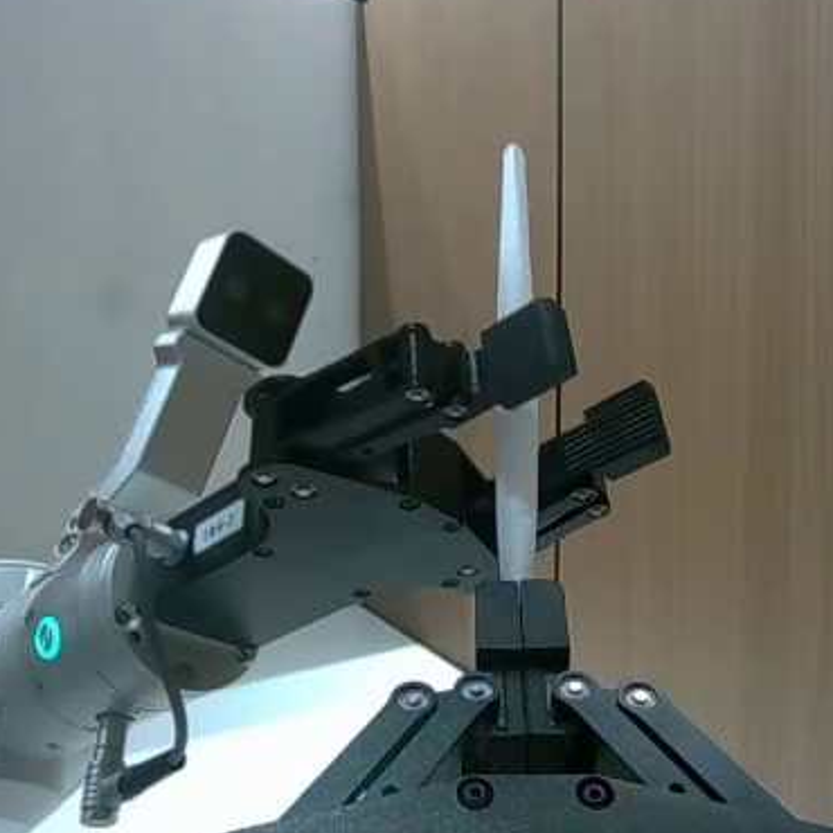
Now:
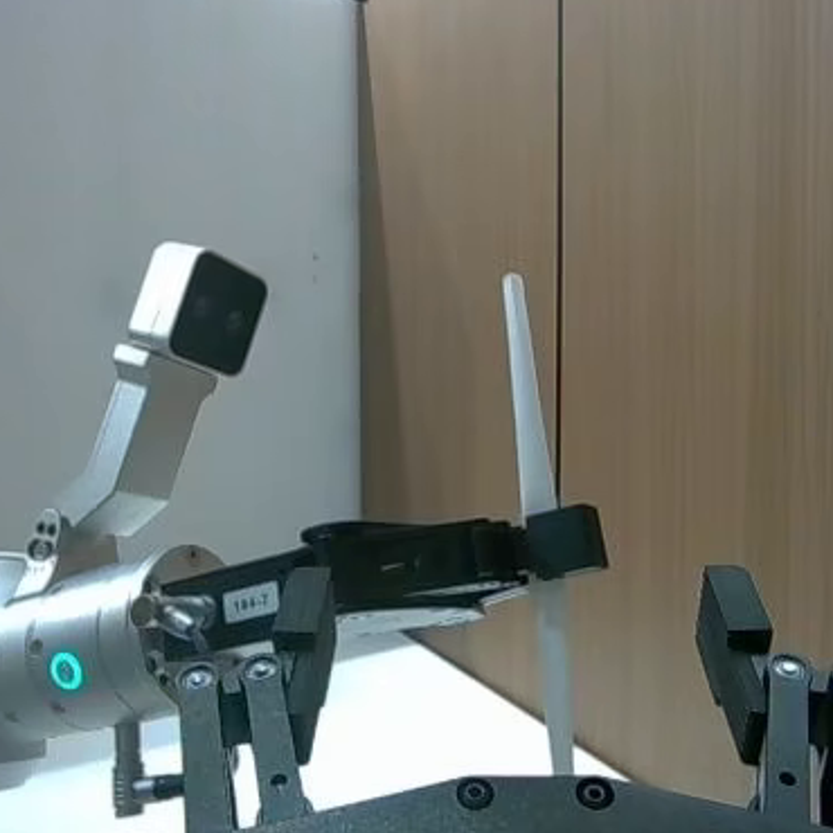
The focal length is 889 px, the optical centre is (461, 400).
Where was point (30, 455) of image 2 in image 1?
[31, 454]
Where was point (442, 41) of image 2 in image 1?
[442, 40]
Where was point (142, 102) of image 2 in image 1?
[143, 102]
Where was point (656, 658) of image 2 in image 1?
[657, 654]
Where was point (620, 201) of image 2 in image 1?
[620, 199]
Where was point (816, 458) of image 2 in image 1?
[816, 453]
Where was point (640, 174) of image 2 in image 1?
[640, 171]
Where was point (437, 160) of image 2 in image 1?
[438, 159]
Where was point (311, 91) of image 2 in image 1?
[312, 90]
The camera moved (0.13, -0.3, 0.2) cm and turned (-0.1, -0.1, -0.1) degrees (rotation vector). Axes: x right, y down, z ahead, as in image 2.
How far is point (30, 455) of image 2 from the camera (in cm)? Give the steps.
In image 1: (31, 454)
Lens distortion: small
Corrected for the turn = (31, 454) rotated by (0.1, 0.1, 0.1) degrees = (33, 452)
Shift in x = 33 - 30 = 3 px, too small to triangulate
Depth by eye: about 77.9 cm
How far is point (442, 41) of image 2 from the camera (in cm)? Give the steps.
In image 1: (442, 40)
Lens distortion: small
Corrected for the turn = (442, 40) rotated by (0.1, 0.1, 0.1) degrees = (444, 38)
Shift in y = 38 - 41 = -3 px, too small to triangulate
Depth by eye: about 76.9 cm
